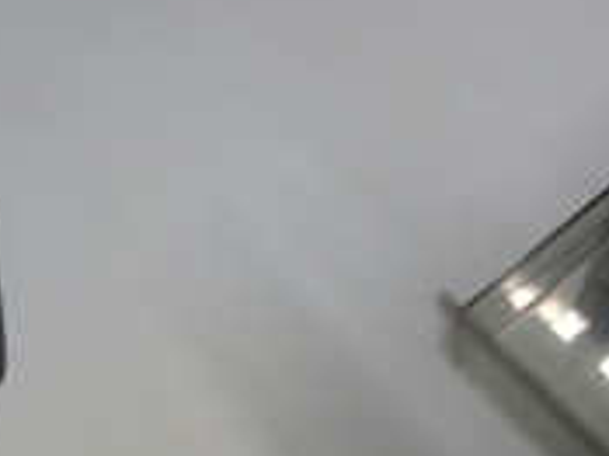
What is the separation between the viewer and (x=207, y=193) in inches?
12.83

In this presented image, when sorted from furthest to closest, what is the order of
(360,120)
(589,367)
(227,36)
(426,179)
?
(227,36)
(360,120)
(426,179)
(589,367)

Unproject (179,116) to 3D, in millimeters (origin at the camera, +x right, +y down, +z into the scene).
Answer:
(-59, -53, 355)

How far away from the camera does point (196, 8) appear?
0.401 metres

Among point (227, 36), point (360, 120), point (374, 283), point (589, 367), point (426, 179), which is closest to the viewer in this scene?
point (589, 367)

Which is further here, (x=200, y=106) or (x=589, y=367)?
(x=200, y=106)

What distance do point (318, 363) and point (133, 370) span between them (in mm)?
68

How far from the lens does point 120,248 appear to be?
0.314 metres

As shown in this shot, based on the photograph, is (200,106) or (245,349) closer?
(245,349)

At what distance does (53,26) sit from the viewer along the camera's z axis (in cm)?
40.7

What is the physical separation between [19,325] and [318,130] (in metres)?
0.150

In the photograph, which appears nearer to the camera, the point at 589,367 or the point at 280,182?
the point at 589,367

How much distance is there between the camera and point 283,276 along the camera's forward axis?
296 mm

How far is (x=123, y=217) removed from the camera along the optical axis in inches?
12.74

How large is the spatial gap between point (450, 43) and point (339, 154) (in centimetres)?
8.6

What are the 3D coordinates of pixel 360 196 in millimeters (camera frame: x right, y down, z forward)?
(23, -13, 315)

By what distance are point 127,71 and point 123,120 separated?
3.5 cm

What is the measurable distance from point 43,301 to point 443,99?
0.193m

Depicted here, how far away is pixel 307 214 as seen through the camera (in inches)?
12.32

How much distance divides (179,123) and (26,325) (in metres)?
0.115

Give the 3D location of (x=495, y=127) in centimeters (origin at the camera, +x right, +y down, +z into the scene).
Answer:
(8.3, -4.4, 32.8)

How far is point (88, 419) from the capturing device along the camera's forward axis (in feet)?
0.890

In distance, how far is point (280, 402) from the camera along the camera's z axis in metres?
0.267
